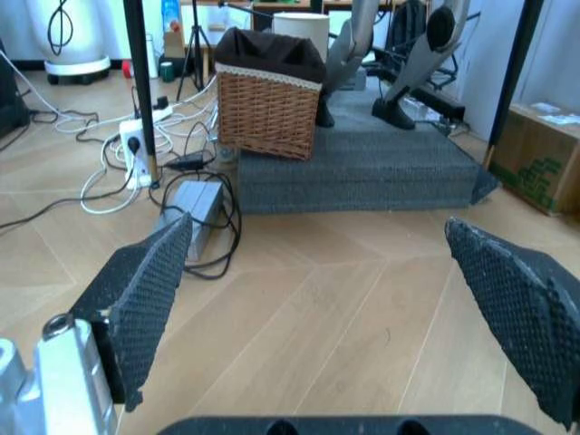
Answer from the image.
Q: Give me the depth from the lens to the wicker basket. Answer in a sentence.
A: The camera sees the wicker basket at a depth of 34.1 inches.
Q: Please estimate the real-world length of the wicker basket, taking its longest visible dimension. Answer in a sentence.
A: The estimate for the length of the wicker basket is 11.3 inches.
